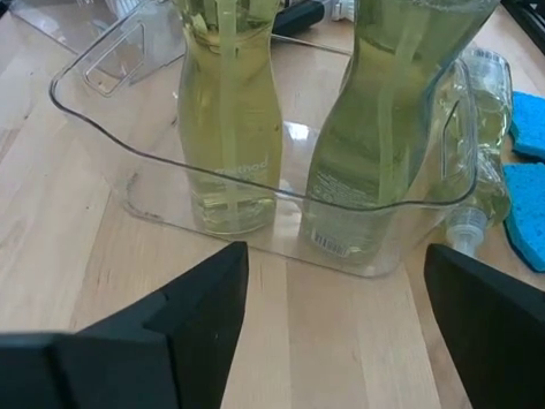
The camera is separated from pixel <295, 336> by 24.5 centimeters.
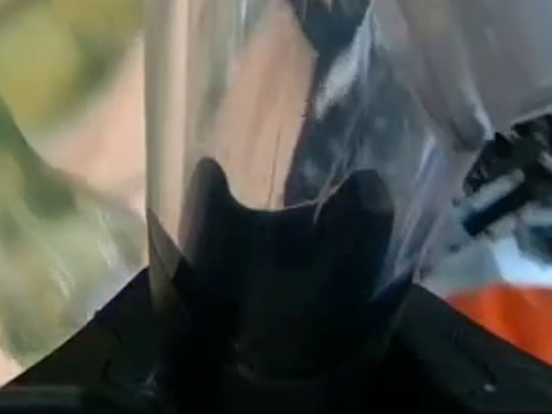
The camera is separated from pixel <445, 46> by 6.6 centimeters.
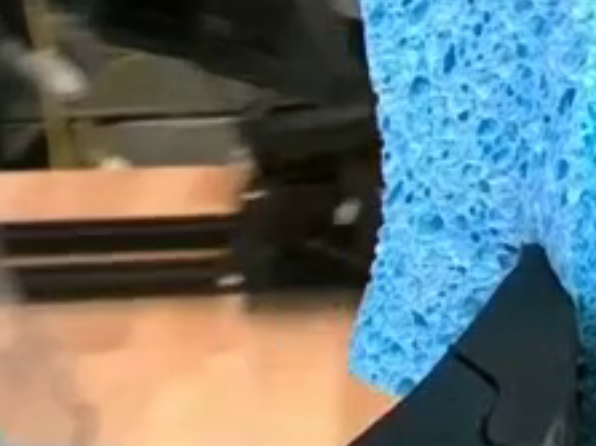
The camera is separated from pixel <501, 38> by 11.1 centimeters.
